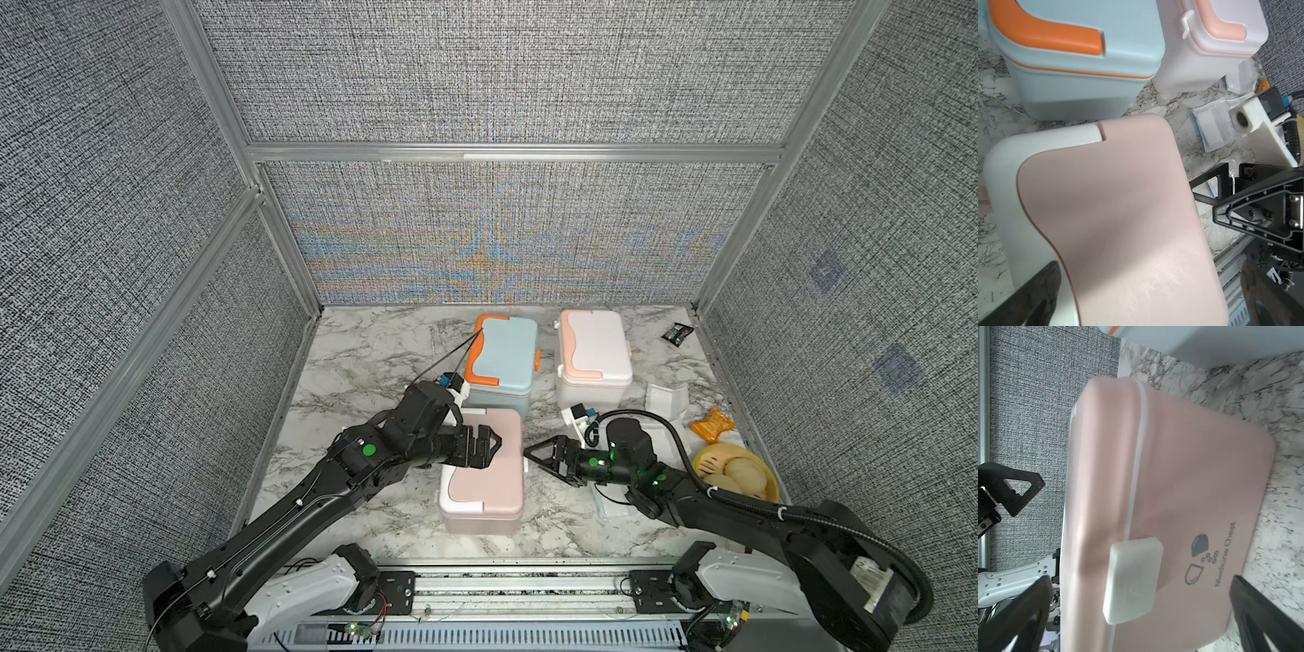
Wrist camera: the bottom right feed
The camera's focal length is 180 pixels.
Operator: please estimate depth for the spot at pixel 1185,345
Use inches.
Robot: 7 inches
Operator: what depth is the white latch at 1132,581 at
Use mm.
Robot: 108 millimetres
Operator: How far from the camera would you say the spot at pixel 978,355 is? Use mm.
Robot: 513 millimetres
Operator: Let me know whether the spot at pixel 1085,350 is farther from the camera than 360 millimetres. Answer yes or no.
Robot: Yes
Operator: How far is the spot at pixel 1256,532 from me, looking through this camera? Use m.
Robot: 0.17 metres
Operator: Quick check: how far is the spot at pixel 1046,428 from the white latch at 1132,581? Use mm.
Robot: 660 millimetres
